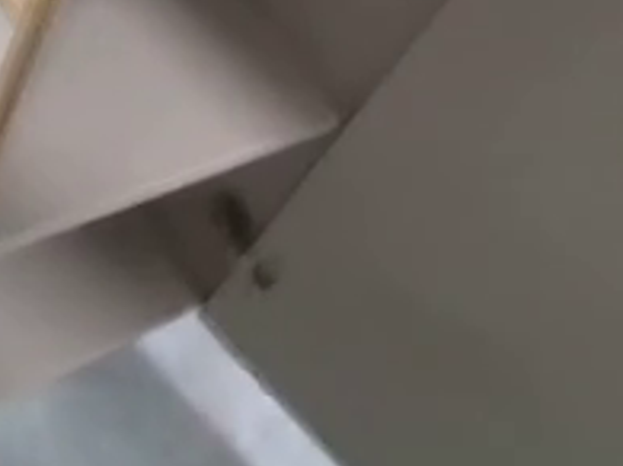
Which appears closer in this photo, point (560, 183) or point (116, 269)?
point (560, 183)

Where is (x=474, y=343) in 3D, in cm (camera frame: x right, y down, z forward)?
(12.5, 8.6, 85.2)

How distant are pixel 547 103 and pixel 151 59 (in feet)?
0.941

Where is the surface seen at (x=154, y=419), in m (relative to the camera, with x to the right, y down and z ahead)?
(-0.163, 0.190, 1.065)

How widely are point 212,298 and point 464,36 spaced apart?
381 mm

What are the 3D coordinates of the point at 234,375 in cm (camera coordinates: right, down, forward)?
(-8.8, 15.3, 114.3)

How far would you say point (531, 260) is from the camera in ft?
2.586

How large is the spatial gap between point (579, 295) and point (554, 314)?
1.10 inches

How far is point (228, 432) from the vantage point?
109.9 centimetres

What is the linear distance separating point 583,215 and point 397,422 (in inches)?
11.07

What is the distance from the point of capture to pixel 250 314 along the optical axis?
0.977 meters

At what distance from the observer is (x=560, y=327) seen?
2.626ft

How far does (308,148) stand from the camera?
0.869m

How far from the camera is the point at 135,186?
697 mm

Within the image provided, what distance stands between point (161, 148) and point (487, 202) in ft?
0.798

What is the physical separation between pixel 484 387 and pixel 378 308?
105 mm

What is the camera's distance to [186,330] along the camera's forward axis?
1142mm

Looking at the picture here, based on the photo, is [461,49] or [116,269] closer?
[461,49]

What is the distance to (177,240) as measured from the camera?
39.83 inches

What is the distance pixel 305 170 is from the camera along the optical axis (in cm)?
87.8
